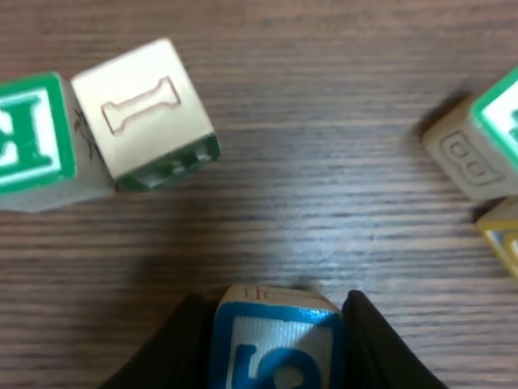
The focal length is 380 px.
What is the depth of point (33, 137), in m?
0.100
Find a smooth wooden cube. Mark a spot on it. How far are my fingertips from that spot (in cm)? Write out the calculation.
Where the fingertips would meet: at (261, 313), depth ≈ 9.5 cm
Smooth wooden cube: at (151, 125), depth ≈ 10.3 cm
Forward = object depth - fingertip depth = 10.3 - 9.5 = 0.8 cm
Right of the fingertips ≈ -3.0 cm
Down from the fingertips ≈ -4.8 cm
Straight-line distance = √(forward² + right² + down²) = √(0.8² + (-3.0)² + (-4.8)²) = 5.7 cm
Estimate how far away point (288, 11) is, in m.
0.143
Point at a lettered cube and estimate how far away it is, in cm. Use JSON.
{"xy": [513, 136], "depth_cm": 10.4}
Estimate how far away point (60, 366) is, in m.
0.119
